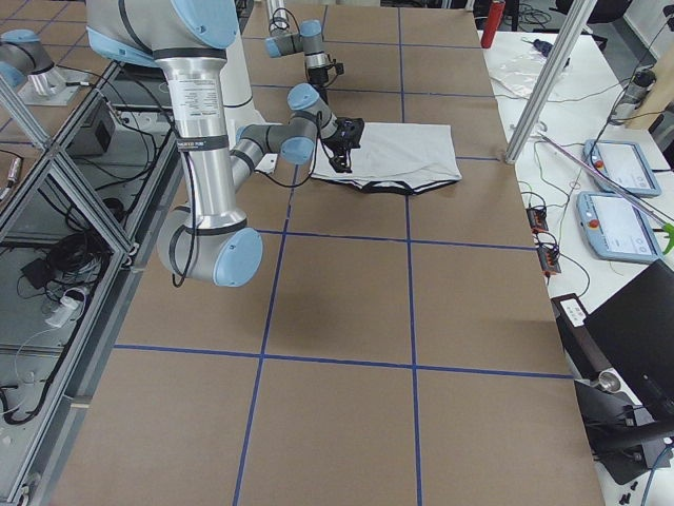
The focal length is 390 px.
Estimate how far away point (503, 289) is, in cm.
113.7
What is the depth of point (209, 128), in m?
0.658
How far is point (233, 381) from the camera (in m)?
0.986
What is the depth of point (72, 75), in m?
1.771
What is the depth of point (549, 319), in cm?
108.3
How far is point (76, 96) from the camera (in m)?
1.697
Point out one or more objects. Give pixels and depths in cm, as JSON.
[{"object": "aluminium frame post", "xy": [581, 17], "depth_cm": 101.2}, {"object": "red cylinder bottle", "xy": [494, 16], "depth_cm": 199.0}, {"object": "clear plastic sheet", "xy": [520, 70], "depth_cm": 197.2}, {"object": "black power adapter", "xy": [38, 273], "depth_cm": 197.9}, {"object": "grey drink bottle", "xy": [643, 80], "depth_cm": 158.2}, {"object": "aluminium frame rack", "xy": [86, 206], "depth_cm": 179.5}]
